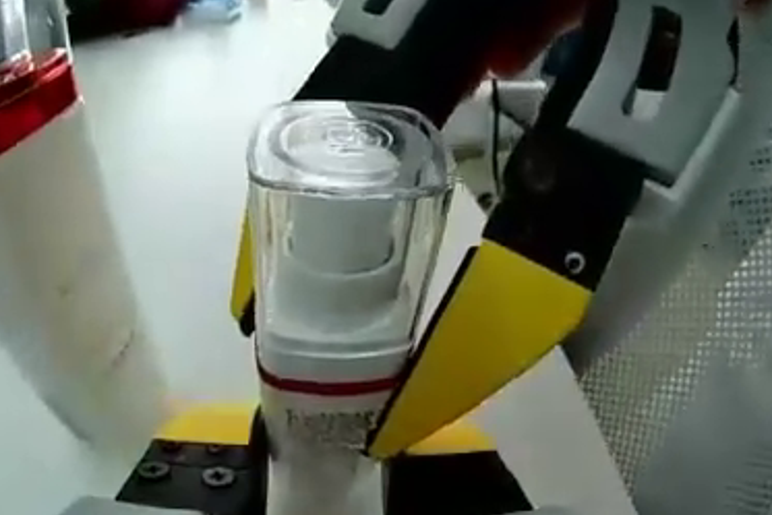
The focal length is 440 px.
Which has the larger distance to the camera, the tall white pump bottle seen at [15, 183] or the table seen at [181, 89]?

the table

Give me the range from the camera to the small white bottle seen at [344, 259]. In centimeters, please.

about 6.4 centimeters

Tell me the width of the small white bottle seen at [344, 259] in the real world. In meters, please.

about 0.030 meters

